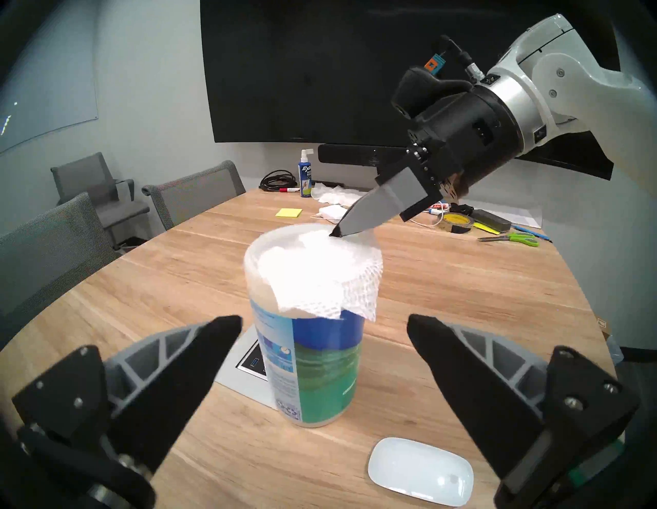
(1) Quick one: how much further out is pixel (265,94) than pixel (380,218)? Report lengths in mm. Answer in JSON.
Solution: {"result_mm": 776}
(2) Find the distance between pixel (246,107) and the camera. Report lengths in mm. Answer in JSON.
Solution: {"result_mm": 1028}
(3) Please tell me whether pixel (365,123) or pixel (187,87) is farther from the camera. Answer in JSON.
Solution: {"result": "pixel (187,87)"}
